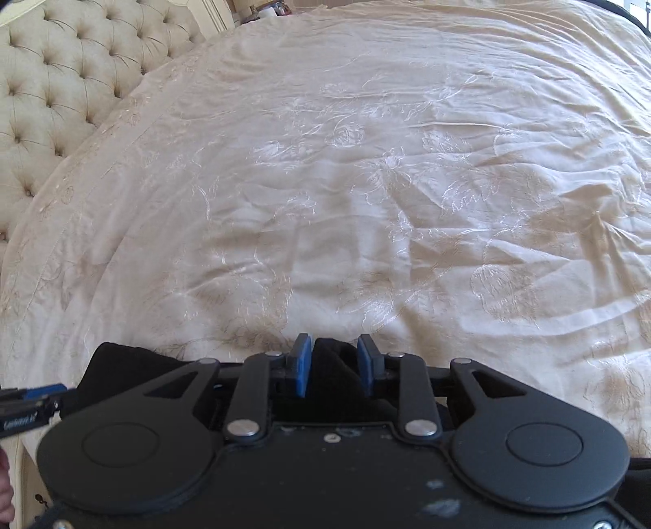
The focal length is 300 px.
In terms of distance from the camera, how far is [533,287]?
0.660 ft

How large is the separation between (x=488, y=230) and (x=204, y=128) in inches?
21.65

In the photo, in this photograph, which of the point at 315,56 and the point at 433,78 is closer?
the point at 433,78

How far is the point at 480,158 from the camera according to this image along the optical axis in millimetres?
277

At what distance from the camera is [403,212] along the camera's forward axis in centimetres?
26.9

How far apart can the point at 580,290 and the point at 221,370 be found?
254 mm

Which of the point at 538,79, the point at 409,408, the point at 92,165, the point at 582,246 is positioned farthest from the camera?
the point at 92,165

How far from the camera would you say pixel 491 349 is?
0.188 meters

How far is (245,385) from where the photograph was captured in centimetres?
7.3

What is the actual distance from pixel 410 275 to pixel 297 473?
20.7cm

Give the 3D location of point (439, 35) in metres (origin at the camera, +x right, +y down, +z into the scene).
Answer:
(0.252, -0.567, 0.543)

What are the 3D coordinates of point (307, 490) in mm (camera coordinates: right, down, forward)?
(-5, 37, 41)

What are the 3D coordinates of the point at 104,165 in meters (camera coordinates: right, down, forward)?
(-0.532, -0.237, 0.519)

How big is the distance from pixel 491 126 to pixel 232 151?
36.5 cm

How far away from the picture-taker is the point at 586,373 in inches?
5.98

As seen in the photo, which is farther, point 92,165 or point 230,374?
point 92,165

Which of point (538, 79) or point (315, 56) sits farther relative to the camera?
point (315, 56)

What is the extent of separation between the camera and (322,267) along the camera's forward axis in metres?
0.262

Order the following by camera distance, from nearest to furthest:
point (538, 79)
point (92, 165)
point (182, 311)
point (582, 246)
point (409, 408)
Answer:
point (409, 408)
point (582, 246)
point (182, 311)
point (538, 79)
point (92, 165)

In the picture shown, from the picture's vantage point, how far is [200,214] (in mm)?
356

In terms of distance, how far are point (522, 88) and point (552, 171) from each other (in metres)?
0.196

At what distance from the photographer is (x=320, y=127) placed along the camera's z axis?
38.9 cm

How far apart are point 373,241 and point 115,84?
3.874 ft
